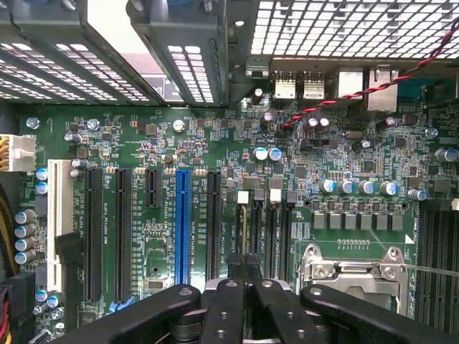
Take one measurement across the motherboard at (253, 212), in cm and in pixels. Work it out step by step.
Physical span ≈ 26.5 cm
Edge pixels: (36, 220), (419, 206)
Span in pixels = √((419 - 36)² + (220 - 206)²) = 383 px
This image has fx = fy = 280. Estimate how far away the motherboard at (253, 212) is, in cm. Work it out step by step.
Depth = focal length · physical span / span in pixels = 280 · 26.5 / 383 = 19.4 cm
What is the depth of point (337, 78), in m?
0.17
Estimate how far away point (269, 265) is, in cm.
19.1
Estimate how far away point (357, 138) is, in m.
0.19
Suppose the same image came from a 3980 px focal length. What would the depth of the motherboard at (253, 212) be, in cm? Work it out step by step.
Depth = focal length · physical span / span in pixels = 3980 · 26.5 / 383 = 275.4 cm
